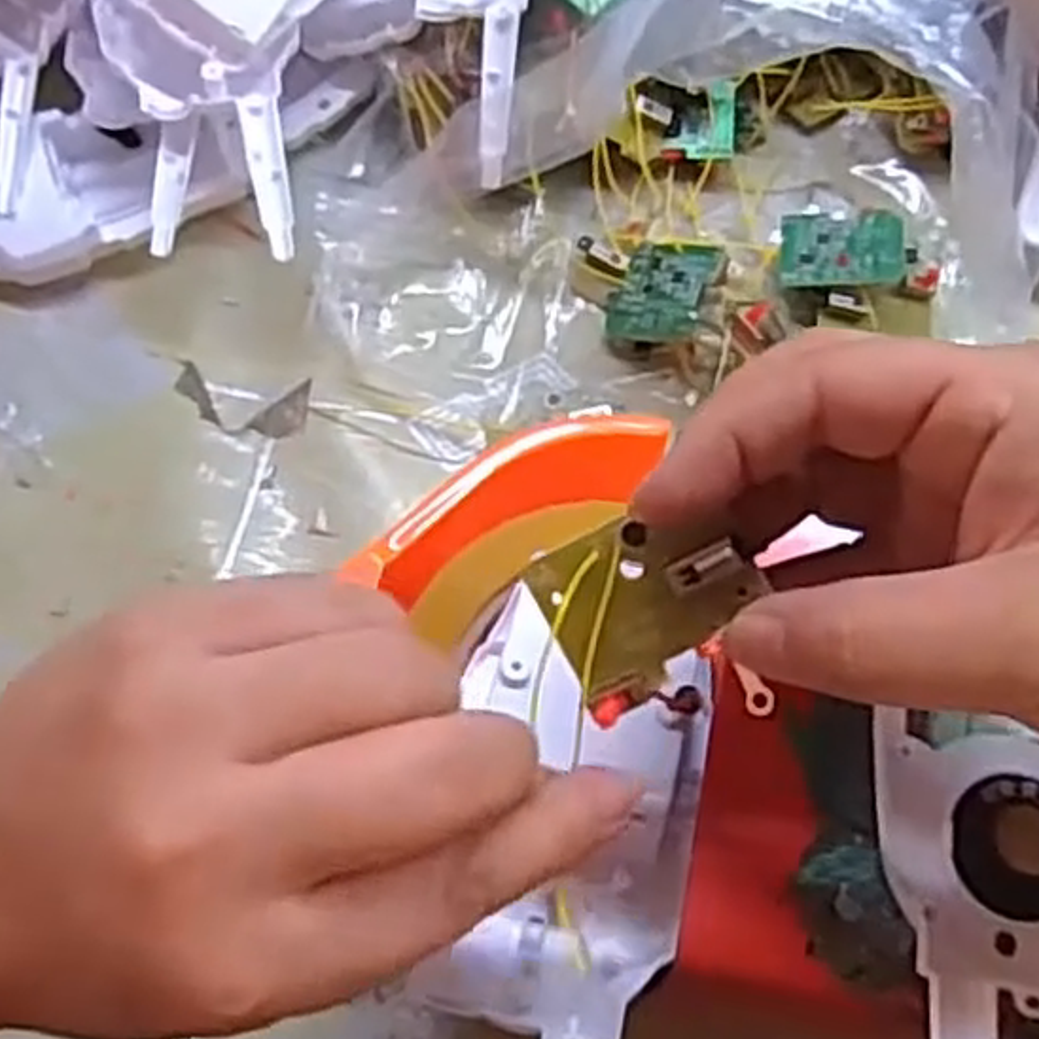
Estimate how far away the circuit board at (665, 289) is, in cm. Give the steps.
Edge pixels: (607, 297), (713, 297)
Real span ≈ 3.7 cm
Span in pixels = 713 − 607 = 106 px
Focal length ≈ 1250 px
Depth = focal length × real span / span in pixels = 1250 × 3.7 / 106 = 43.6 cm
